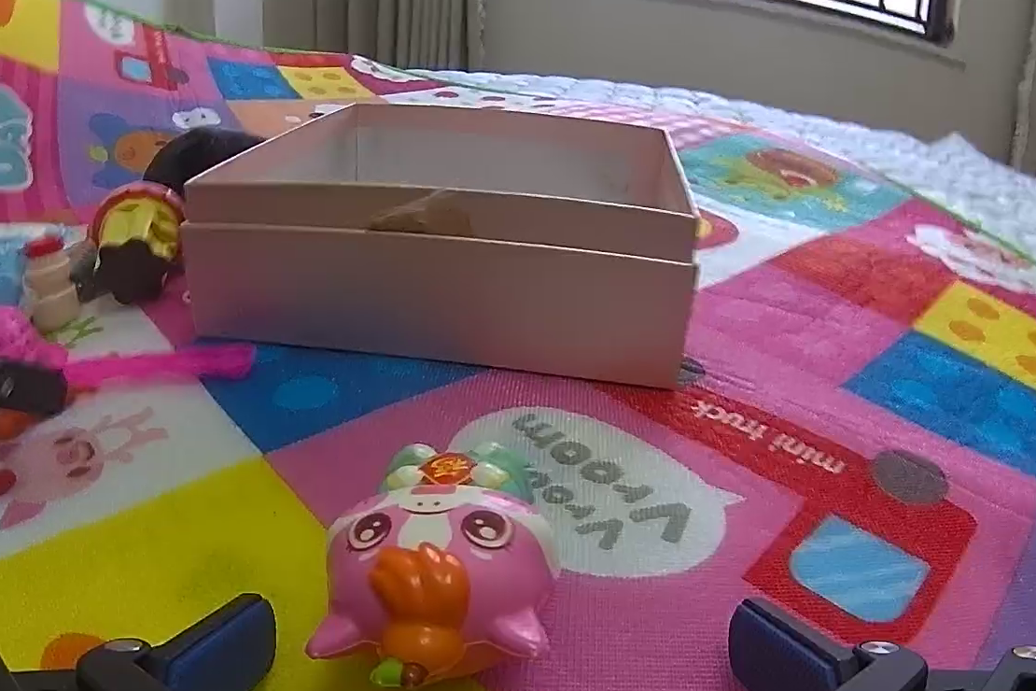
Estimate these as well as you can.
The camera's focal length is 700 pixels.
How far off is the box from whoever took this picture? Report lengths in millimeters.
238 mm

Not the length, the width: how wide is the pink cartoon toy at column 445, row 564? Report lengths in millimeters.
43 mm

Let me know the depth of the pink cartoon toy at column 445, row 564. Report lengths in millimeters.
119 mm

